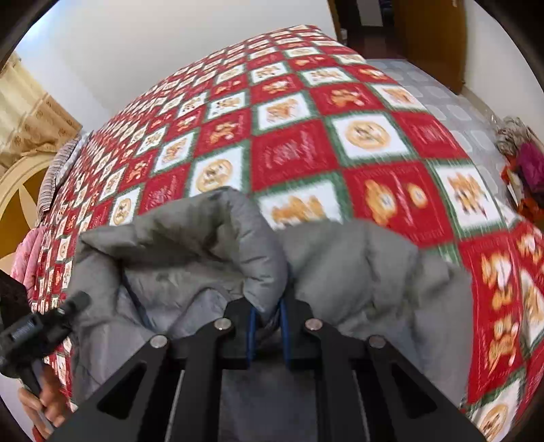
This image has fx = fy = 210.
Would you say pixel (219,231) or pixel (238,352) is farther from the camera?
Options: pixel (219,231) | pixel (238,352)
pixel (219,231)
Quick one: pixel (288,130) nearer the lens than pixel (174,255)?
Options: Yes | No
No
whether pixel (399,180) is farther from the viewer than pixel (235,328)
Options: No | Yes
Yes
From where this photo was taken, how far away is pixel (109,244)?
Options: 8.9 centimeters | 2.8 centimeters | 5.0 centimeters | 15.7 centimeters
15.7 centimeters
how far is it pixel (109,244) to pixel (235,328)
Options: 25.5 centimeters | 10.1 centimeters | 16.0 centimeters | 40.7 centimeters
16.0 centimeters
